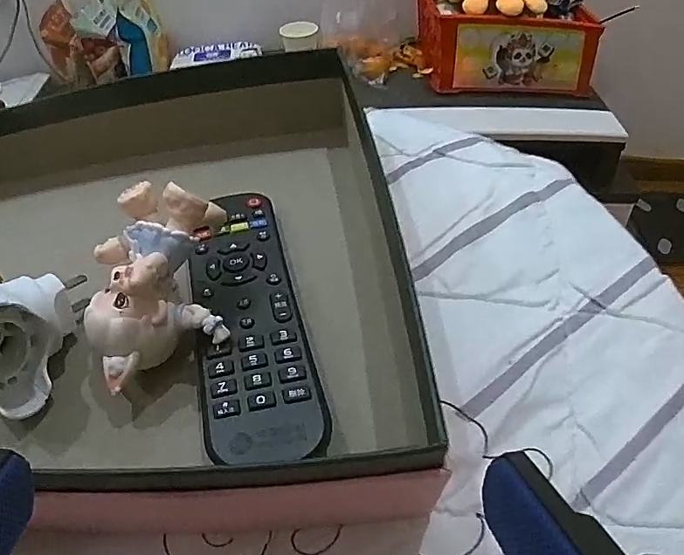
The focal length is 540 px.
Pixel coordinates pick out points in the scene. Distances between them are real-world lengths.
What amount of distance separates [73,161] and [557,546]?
32.9cm

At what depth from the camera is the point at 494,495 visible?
0.339 feet

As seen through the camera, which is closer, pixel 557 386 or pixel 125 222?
pixel 557 386

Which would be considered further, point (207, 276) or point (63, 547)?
point (207, 276)

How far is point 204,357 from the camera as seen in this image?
0.202 meters

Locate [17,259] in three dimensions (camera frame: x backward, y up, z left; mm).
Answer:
(-266, 12, 182)

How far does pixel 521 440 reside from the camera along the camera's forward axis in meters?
0.195

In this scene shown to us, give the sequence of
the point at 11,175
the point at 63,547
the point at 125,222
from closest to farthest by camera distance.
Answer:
the point at 63,547, the point at 125,222, the point at 11,175

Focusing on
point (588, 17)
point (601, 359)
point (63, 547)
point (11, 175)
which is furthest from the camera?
point (588, 17)

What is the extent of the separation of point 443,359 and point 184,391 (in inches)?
4.24

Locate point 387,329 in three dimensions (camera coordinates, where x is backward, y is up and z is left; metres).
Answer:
(-0.224, -0.021, -0.019)

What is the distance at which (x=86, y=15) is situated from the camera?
90.1cm

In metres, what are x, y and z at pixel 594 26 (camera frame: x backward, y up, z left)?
(-0.837, 0.456, -0.478)

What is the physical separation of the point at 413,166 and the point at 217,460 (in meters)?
0.197

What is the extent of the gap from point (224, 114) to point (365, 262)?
130 mm

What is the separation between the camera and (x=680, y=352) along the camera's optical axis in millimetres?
216

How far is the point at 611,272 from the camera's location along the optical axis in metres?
0.247

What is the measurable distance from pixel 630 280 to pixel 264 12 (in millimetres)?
1004

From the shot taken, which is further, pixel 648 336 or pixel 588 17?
pixel 588 17

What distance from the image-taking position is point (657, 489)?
176 millimetres

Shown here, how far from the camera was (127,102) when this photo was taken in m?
0.290

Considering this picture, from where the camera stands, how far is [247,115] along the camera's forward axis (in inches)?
12.09

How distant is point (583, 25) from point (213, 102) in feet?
2.727
